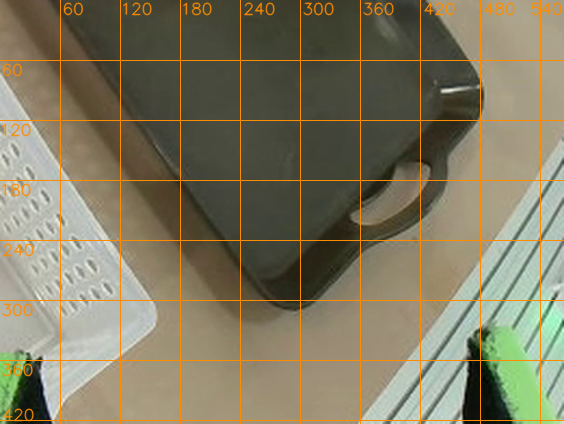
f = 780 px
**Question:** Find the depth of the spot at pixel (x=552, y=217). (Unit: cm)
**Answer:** About 88.8 cm from the camera.

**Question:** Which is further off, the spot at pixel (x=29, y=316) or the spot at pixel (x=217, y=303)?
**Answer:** The spot at pixel (x=217, y=303) is further.

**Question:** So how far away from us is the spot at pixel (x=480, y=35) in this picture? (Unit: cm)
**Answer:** Approximately 66.5 cm.

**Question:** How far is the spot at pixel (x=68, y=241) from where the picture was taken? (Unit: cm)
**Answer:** Its depth is about 32.7 cm.

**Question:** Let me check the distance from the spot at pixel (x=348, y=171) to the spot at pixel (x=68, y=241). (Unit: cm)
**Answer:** Straight line: 23.4 cm.

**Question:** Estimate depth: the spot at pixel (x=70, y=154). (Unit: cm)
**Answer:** 40.5 cm or so.

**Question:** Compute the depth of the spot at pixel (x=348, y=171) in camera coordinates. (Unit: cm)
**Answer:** I'd say 51.4 cm.

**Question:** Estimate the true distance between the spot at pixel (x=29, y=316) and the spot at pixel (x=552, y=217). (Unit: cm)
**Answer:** Estimated: 68.4 cm.

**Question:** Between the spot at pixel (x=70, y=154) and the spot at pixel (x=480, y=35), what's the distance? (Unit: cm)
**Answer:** Close to 40.7 cm.

